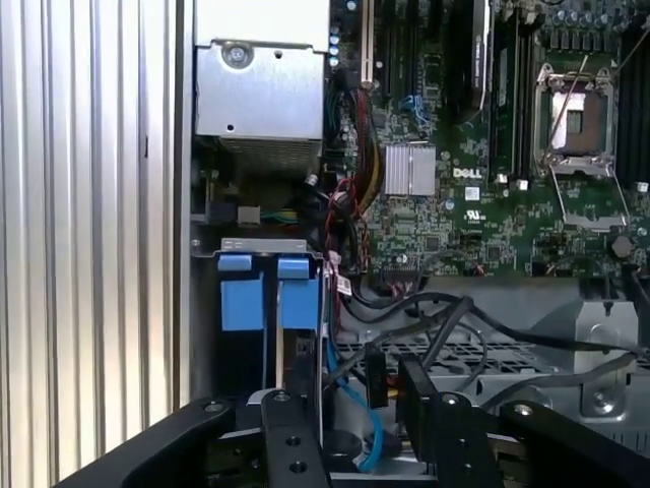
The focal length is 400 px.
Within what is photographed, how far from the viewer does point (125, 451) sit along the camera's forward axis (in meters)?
0.09

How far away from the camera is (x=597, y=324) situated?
0.947 ft

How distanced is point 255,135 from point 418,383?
13.8 cm

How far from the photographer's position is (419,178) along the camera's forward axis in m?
0.35

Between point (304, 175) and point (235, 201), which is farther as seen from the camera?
point (304, 175)

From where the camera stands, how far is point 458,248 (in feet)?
1.18

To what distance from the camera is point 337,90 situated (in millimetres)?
301

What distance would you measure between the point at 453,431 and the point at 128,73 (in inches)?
14.91

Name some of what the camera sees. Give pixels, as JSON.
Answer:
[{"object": "black wire connector", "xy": [373, 378]}]

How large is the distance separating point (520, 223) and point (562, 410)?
0.524ft

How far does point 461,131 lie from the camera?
356 mm

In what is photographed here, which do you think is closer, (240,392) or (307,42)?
(307,42)

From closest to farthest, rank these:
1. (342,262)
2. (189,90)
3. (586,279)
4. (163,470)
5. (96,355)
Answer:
1. (163,470)
2. (189,90)
3. (342,262)
4. (96,355)
5. (586,279)

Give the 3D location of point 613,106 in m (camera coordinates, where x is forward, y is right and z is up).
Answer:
(0.368, 0.268, 0.132)

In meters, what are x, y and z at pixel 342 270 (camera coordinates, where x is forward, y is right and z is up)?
(0.331, 0.015, -0.018)

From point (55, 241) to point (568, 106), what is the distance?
472mm

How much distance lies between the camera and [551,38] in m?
0.36

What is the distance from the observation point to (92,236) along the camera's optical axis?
1.143 feet
